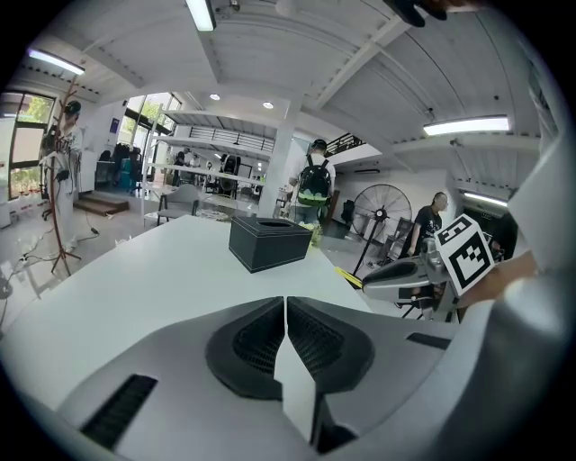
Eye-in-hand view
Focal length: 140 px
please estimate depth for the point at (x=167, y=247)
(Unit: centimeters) Approx. 27.3 cm
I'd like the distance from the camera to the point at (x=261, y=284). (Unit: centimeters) Approx. 26.4 cm
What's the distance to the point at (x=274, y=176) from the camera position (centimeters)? Approx. 218.8 cm
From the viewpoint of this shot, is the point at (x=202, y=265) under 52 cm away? Yes
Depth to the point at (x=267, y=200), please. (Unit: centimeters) Approx. 229.8 cm
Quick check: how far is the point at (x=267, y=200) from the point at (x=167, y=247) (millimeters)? Approx. 2111 mm
